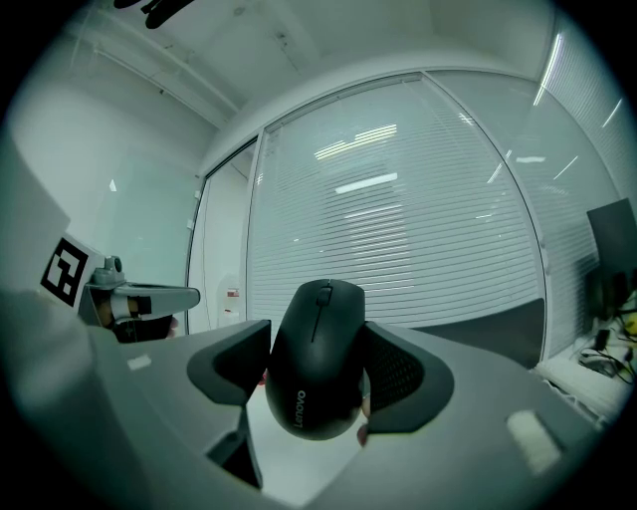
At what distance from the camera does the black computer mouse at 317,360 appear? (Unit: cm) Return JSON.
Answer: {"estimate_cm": 8.3}
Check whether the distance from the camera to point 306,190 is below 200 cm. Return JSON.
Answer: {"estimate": true}
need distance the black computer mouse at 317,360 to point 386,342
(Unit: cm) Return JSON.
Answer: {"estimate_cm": 4.5}
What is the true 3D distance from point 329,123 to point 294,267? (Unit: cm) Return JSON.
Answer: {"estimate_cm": 79.1}
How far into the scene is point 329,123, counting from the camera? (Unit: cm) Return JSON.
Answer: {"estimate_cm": 68.4}
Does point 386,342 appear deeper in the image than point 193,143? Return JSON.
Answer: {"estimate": false}
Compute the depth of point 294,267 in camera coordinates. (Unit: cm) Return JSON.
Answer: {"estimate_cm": 59.5}
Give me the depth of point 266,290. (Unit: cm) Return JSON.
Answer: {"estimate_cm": 63.8}
